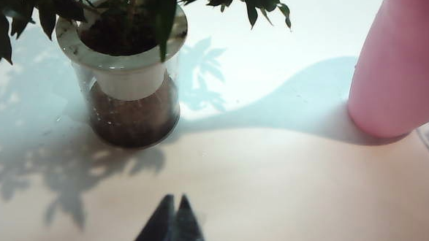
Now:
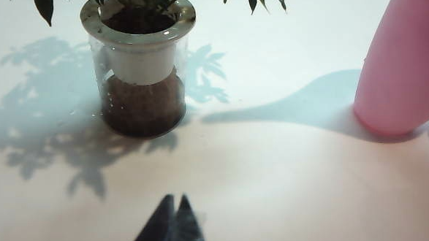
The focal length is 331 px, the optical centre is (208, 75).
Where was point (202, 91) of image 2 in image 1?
[197, 96]
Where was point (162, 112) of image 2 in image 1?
[153, 124]
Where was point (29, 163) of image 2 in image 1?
[9, 182]
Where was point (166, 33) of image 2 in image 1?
[151, 54]
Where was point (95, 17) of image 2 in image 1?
[72, 31]
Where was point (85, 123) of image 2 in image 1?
[71, 133]
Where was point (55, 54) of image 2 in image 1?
[38, 49]
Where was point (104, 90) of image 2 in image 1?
[88, 103]
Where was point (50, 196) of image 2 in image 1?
[33, 219]
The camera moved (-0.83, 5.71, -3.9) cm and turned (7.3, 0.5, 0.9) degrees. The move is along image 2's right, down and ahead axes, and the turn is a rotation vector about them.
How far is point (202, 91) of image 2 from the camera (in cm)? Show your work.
Same point in image 1: (197, 96)
Lens distortion: small
With the camera's turn undone = (197, 96) rotated by (-7.3, -0.5, -0.9) degrees = (195, 139)
Disparity in y = 139 - 91 = 48 px
Pixels from centre = 139 - 75 = 64 px
Depth = (focal length * move down - pixels from centre * move ahead) / disparity = (331 * 5.71 - 64 * (-3.9)) / 48 = (1890.01 - (-249.6)) / 48 = 2139.61 / 48 = 44.6 cm
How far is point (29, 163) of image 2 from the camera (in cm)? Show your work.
Same point in image 1: (9, 182)
Lens distortion: small
With the camera's turn undone = (9, 182) rotated by (-7.3, -0.5, -0.9) degrees = (-3, 235)
Disparity in y = 235 - 163 = 72 px
Pixels from centre = 235 - 75 = 160 px
Depth = (focal length * move down - pixels from centre * move ahead) / disparity = (331 * 5.71 - 160 * (-3.9)) / 72 = (1890.01 - (-624)) / 72 = 2514.01 / 72 = 34.9 cm
